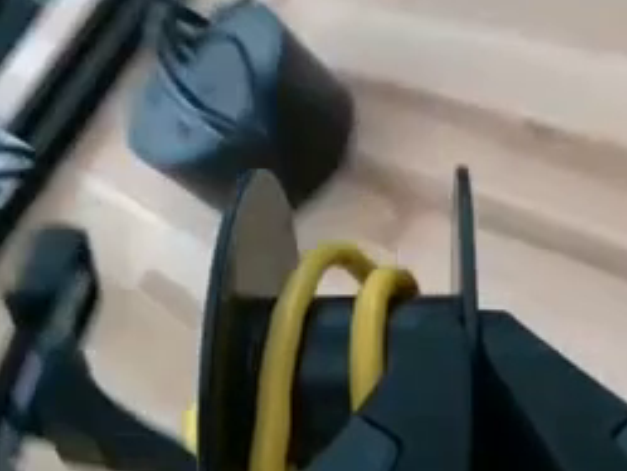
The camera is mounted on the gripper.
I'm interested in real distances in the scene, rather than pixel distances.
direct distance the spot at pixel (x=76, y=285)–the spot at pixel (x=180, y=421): 14.4 centimeters
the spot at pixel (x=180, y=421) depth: 44.2 centimeters
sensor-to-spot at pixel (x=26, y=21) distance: 255.8 centimeters
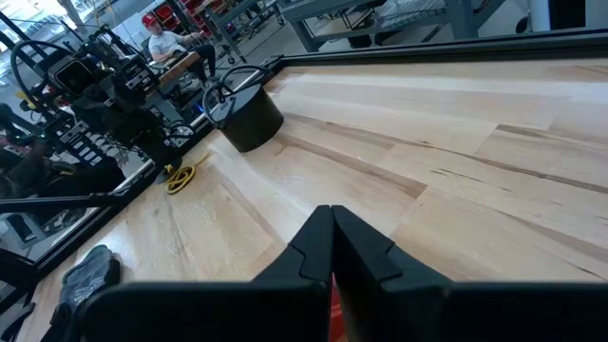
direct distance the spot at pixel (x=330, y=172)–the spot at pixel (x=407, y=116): 11.3 centimeters
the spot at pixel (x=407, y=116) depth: 36.7 centimeters
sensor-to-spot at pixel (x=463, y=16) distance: 120.3 centimeters
